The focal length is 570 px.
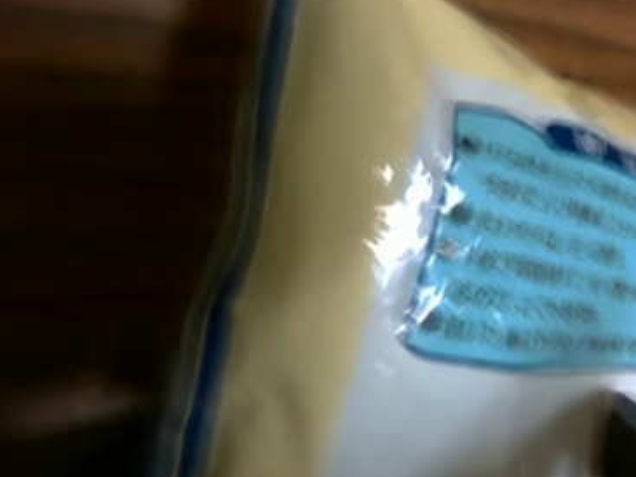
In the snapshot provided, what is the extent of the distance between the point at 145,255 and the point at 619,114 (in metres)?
0.10

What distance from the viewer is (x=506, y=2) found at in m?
0.10

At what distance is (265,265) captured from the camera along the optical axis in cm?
9.0

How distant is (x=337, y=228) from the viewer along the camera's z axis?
0.09 metres

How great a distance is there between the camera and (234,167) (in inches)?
3.60

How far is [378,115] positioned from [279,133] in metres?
0.02

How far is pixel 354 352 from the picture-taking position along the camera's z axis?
9.2 centimetres

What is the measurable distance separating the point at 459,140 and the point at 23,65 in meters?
0.07

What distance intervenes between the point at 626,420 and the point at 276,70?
74 mm

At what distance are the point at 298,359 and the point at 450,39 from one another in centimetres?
6.1

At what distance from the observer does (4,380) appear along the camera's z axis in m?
0.09

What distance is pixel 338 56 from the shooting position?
0.09 m

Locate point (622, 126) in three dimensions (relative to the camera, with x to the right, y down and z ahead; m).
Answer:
(0.070, -0.026, 0.120)

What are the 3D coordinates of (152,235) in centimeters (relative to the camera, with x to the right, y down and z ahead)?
(-2.6, -0.1, 9.4)

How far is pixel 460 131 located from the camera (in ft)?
0.30

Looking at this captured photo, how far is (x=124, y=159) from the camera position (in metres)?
0.09

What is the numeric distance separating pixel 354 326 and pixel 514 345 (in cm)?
3.1

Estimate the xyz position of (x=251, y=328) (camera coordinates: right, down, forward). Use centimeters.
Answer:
(-1.0, 1.4, 9.0)
